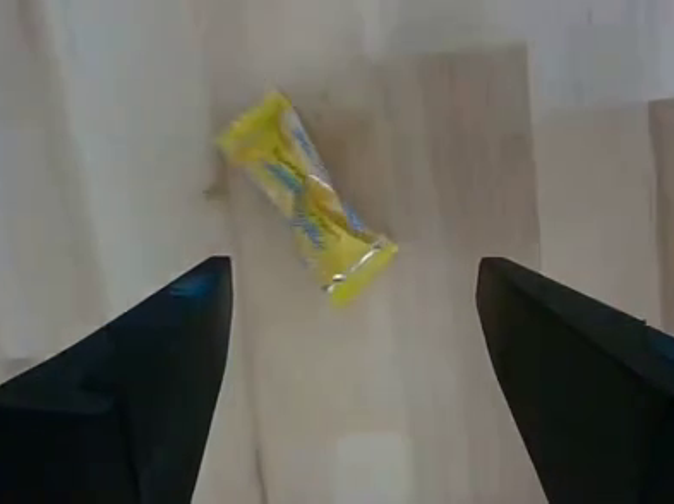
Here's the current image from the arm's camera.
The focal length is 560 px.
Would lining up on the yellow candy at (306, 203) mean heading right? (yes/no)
no

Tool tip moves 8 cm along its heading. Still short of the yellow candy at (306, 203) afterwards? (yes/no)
no

